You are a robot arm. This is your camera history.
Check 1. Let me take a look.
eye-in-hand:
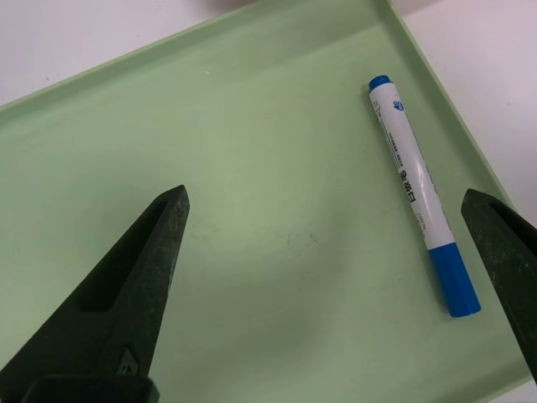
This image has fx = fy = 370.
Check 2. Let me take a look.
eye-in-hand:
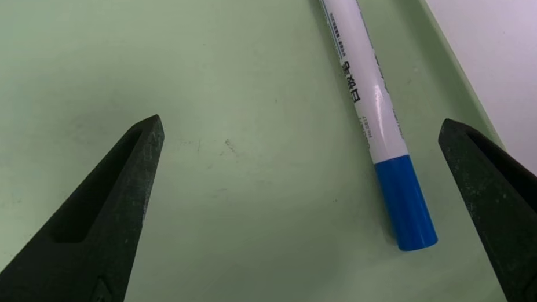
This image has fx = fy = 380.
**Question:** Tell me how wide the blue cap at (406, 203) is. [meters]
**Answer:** 0.016

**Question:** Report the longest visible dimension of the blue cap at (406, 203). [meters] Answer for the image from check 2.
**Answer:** 0.038

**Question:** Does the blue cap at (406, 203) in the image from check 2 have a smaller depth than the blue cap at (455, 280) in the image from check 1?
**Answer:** Yep

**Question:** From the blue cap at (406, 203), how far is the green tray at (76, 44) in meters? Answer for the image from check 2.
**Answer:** 0.169

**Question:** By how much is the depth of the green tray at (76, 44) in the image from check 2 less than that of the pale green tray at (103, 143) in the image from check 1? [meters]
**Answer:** 0.053

